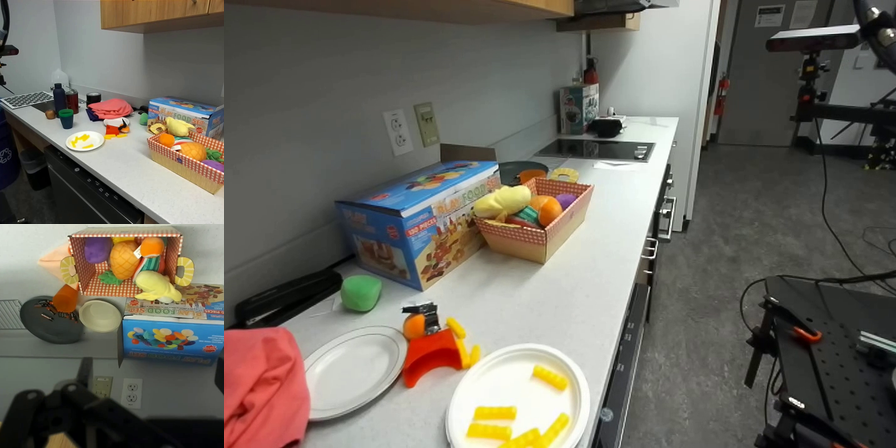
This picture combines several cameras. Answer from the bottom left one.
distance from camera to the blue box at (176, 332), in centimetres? Roughly 62.1 centimetres from the viewpoint.
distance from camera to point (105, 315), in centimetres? Roughly 84.3 centimetres from the viewpoint.
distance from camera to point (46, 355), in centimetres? Roughly 97.4 centimetres from the viewpoint.
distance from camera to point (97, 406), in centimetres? Roughly 9.3 centimetres from the viewpoint.
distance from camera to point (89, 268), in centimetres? Roughly 66.9 centimetres from the viewpoint.
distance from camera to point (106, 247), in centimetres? Roughly 60.1 centimetres from the viewpoint.
